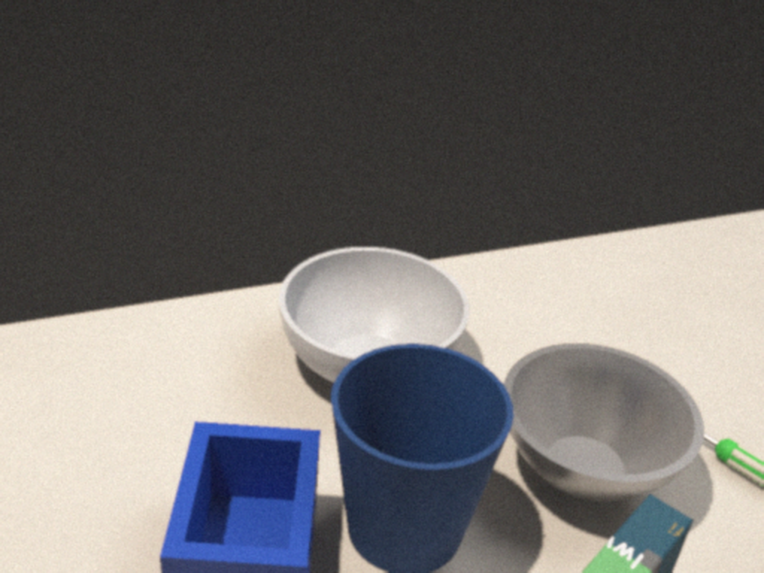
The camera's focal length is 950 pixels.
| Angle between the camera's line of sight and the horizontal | 35 deg |
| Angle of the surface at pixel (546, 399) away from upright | 35 deg |
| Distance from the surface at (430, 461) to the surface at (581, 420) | 4 in |
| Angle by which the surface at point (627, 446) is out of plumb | 44 deg |
